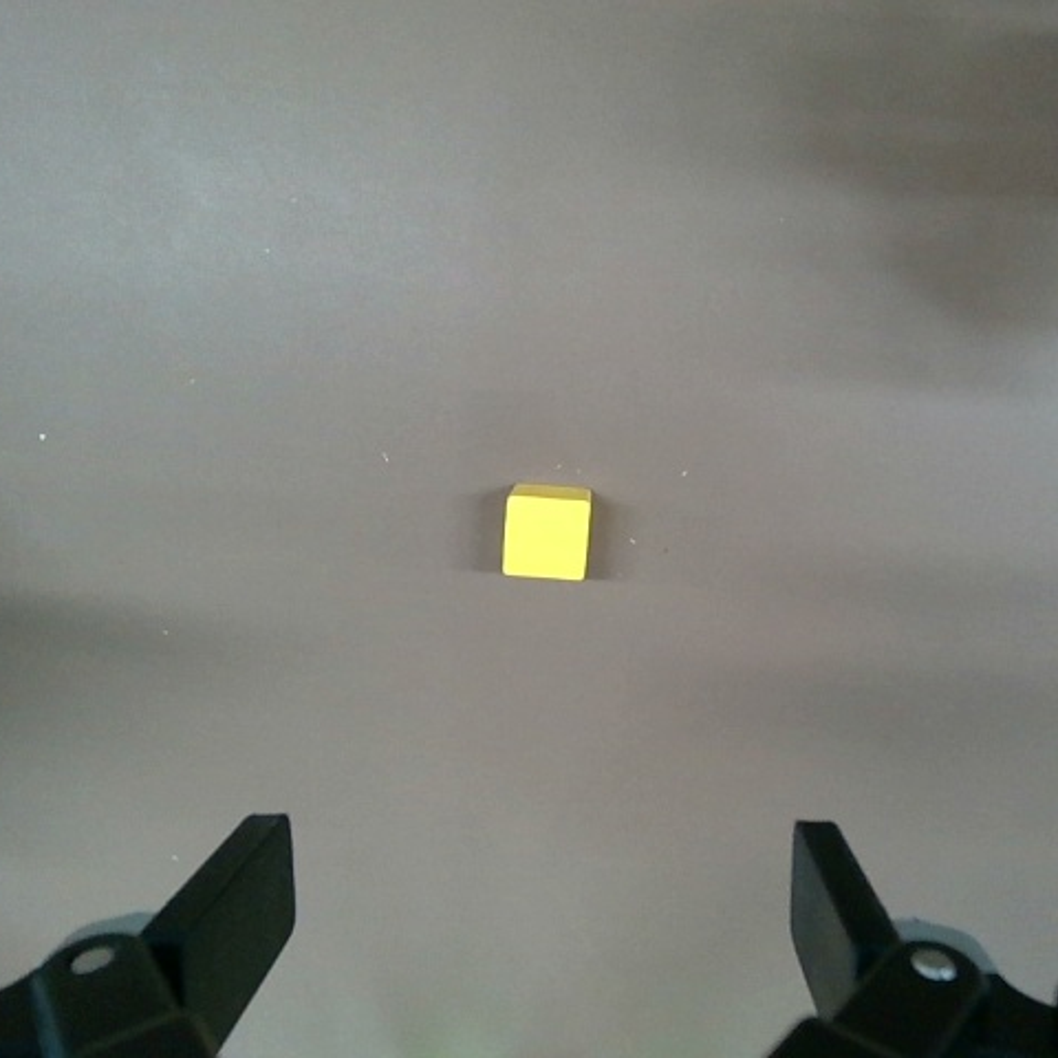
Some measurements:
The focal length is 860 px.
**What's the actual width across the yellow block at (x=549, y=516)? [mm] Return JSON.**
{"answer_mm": 51}

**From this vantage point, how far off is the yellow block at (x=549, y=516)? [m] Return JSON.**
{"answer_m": 0.508}

